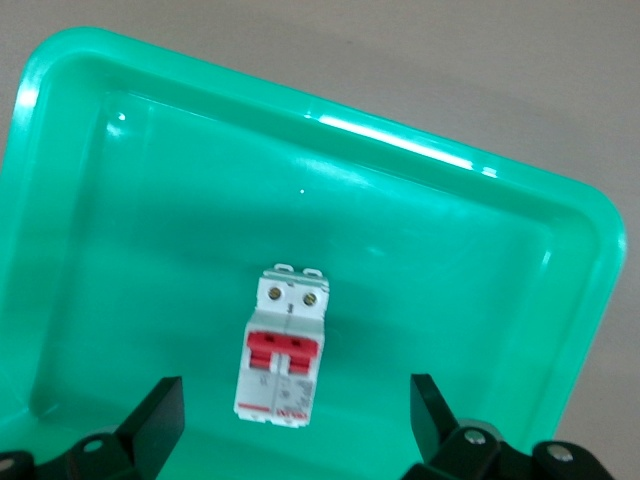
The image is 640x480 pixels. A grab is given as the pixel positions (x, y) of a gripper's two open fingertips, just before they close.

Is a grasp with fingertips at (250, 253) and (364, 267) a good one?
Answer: No

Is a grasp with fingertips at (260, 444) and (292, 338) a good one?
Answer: No

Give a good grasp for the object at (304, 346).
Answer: [[229, 332], [340, 350]]

